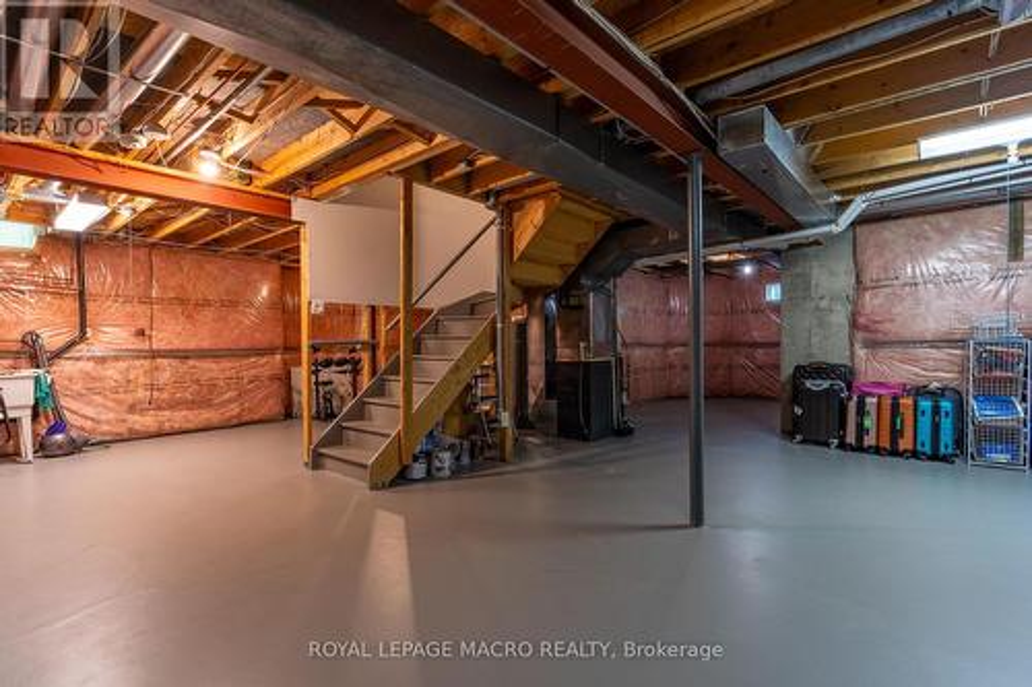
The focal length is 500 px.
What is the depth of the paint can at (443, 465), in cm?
445.3
